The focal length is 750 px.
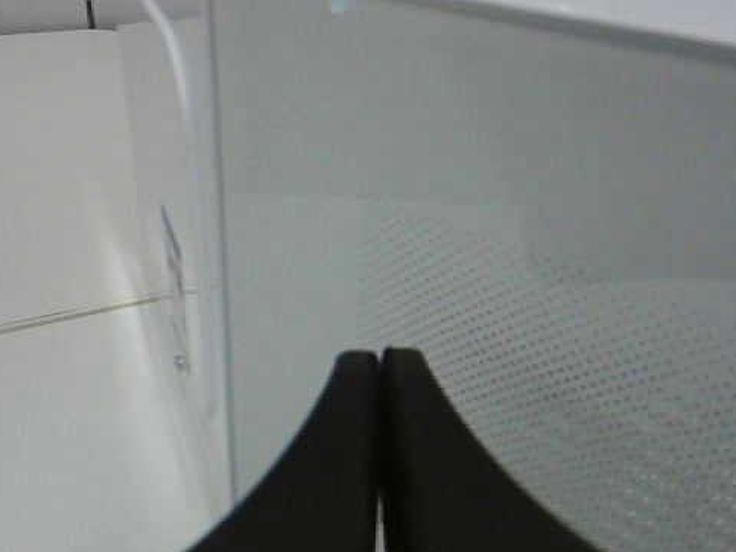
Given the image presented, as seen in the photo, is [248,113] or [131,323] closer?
[248,113]

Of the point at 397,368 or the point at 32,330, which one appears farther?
the point at 32,330

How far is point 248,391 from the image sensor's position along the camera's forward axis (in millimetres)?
210

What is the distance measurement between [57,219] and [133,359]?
0.175 meters

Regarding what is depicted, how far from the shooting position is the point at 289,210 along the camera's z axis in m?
0.171

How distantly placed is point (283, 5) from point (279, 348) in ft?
0.284

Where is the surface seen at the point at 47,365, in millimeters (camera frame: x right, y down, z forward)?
(-169, 47, 407)

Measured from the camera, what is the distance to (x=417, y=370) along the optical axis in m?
0.110

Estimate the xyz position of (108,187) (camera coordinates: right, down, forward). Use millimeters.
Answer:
(-198, -68, 574)

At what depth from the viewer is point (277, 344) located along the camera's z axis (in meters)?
0.193

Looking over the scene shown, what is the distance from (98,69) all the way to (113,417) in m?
0.516

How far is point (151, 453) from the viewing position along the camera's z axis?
14.13 inches

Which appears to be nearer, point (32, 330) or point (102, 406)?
point (102, 406)

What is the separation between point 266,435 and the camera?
21.3cm

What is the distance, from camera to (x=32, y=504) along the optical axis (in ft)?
1.097

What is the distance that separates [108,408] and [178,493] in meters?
0.069

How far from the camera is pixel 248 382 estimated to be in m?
0.208

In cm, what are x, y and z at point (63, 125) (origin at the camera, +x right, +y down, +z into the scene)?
(-26.9, -13.3, 66.1)

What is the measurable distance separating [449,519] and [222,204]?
125mm

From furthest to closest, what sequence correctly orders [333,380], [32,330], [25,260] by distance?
[25,260]
[32,330]
[333,380]

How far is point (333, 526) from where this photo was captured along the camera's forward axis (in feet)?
0.241

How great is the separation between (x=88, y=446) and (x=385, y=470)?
0.294 metres

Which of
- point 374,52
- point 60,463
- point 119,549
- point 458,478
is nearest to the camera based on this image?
point 458,478
